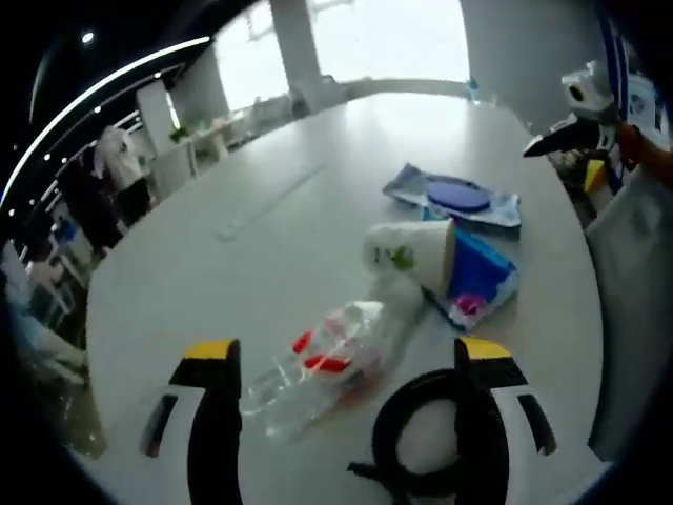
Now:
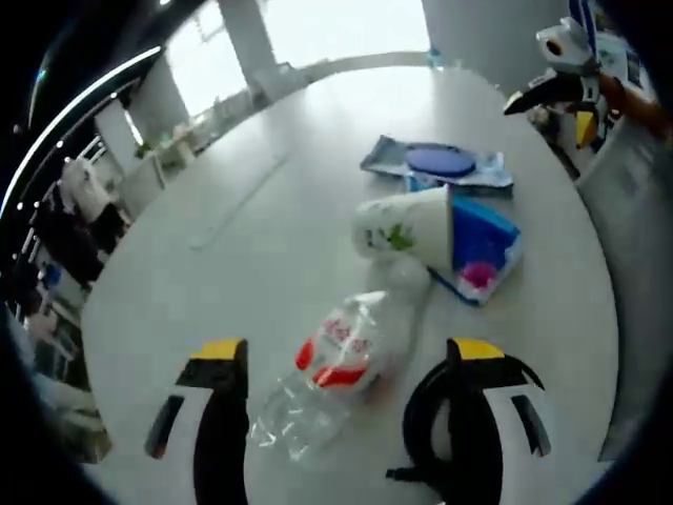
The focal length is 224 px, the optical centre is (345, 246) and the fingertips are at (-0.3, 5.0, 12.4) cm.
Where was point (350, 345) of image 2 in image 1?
[343, 340]
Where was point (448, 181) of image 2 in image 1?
[458, 215]
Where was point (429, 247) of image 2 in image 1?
[427, 272]
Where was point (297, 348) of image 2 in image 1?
[296, 336]
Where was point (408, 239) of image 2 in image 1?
[409, 261]
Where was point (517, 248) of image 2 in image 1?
[510, 284]
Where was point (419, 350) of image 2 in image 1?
[404, 360]
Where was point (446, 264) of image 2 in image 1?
[440, 289]
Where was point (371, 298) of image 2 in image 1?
[368, 306]
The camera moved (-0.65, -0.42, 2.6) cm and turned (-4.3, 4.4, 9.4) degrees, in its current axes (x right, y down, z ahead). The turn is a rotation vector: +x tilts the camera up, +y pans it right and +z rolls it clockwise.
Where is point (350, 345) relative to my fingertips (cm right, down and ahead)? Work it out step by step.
Match in image 1: (343, 340)
Lens distortion: small
Without the rotation = (343, 340) rotated by (4.3, -4.4, -9.4) degrees = (340, 321)
Shift in y = 321 − 345 = -24 px
Pixels from centre = 321 − 246 = 75 px
Depth = (focal length × move down − pixels from centre × move ahead) ÷ shift = (224 × (-0.42) − 75 × 2.6) ÷ (-24) = (-94.08 − 195) ÷ (-24) = -289.08 ÷ (-24) = 12.0 cm
Right of the camera ≈ 0.3 cm
Down from the camera ≈ 5.7 cm
From the fingertips = (right, down, depth) − fingertips = (0.3, 5.7, 12.0) − (-0.3, 5.0, 12.4) = (0.6, 0.7, -0.4) cm
Between the fingers? yes
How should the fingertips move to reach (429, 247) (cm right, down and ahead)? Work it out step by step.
Match in image 1: (427, 272)
Lens distortion: small
Without the rotation = (427, 272) rotated by (4.3, -4.4, -9.4) degrees = (409, 243)
Shift in x = 409 − 429 = -20 px
Pixels from centre = 409 − 345 = 64 px
Depth = (focal length × move right − pixels from centre × move ahead) ÷ shift = (224 × (-0.65) − 64 × 2.6) ÷ (-20) = (-145.6 − 166.4) ÷ (-20) = -312 ÷ (-20) = 15.6 cm
Right of the camera ≈ 6.2 cm
Down from the camera ≈ 0.1 cm
From the fingertips = (right, down, depth) − fingertips = (6.2, 0.1, 15.6) − (-0.3, 5.0, 12.4) = (6.5, -4.9, 3.2) cm
Between the fingers? no
